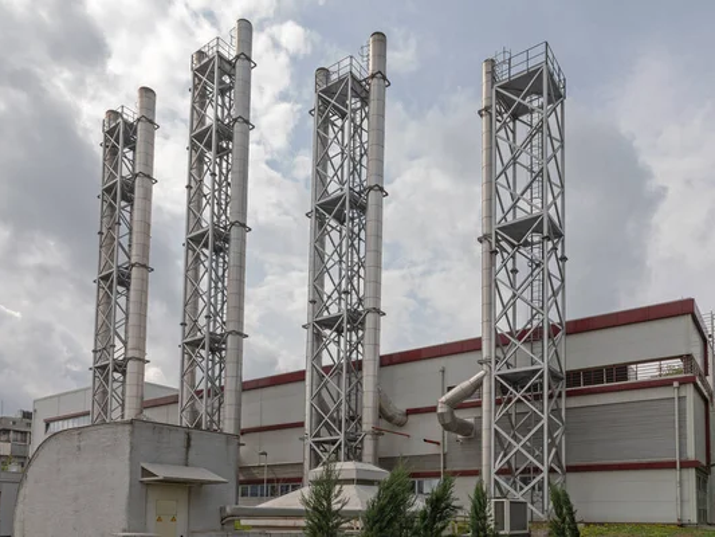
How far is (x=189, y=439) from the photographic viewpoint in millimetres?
31972

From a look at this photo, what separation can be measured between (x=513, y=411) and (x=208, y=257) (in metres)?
25.5

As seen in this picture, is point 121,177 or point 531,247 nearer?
point 531,247

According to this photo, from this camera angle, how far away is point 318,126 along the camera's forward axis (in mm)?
58092

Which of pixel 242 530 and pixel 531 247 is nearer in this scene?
pixel 242 530

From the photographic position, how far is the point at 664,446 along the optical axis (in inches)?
1553

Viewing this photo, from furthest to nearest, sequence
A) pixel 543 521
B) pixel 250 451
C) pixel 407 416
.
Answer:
pixel 250 451
pixel 407 416
pixel 543 521

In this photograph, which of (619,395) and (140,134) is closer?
(619,395)

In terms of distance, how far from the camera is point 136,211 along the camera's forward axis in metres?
66.2

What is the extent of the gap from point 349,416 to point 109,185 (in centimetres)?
3083

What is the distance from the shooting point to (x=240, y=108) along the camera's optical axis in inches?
2437

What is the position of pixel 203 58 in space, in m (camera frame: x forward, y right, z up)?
(65.56, -11.82, 16.09)

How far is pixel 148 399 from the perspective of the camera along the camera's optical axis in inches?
2970

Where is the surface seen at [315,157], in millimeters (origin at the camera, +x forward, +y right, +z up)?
(57313, -2789, 7426)

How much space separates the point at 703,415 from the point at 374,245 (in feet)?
69.7

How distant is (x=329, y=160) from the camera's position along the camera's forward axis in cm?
5730

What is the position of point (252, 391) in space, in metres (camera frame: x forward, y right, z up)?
(61.83, -7.57, -8.88)

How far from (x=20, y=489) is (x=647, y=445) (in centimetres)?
2740

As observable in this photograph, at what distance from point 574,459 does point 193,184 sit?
34922mm

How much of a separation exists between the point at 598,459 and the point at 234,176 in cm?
3194

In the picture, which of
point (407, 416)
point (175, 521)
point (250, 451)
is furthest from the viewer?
point (250, 451)

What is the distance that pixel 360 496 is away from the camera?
35.1m

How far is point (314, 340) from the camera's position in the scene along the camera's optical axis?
177 feet
